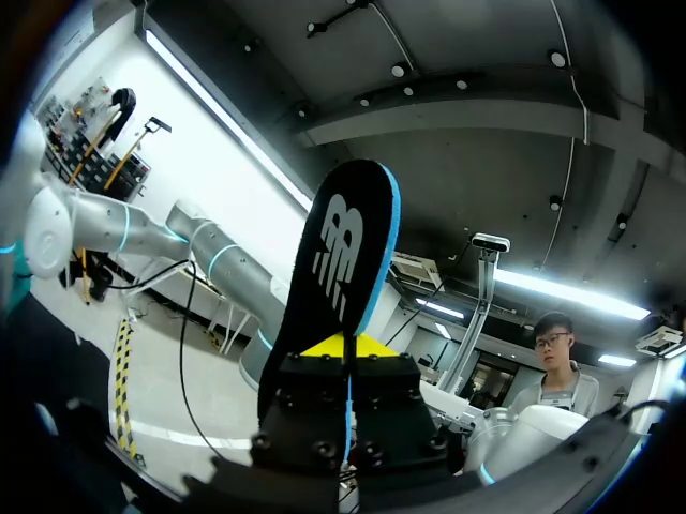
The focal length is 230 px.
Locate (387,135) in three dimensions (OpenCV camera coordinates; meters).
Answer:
(0.495, -1.455, 2.516)

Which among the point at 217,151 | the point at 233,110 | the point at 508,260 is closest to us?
the point at 233,110

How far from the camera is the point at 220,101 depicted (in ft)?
6.618

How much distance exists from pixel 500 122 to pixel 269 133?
8.848 feet

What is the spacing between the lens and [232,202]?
108.80 inches

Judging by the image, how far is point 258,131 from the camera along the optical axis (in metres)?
2.518

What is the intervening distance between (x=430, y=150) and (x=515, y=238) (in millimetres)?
1720

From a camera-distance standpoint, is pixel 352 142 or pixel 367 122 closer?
pixel 367 122

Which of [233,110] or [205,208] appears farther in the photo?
[205,208]

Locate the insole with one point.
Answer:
(341, 251)

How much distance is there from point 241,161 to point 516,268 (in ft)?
14.716

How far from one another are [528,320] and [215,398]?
17.227 ft

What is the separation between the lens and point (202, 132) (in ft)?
7.269

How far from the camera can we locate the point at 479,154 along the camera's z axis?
77.58 inches

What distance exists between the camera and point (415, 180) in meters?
2.887

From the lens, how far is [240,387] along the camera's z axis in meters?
2.003

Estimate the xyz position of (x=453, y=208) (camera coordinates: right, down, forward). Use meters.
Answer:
(1.487, -0.619, 2.882)

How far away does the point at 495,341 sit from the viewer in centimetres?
473.8
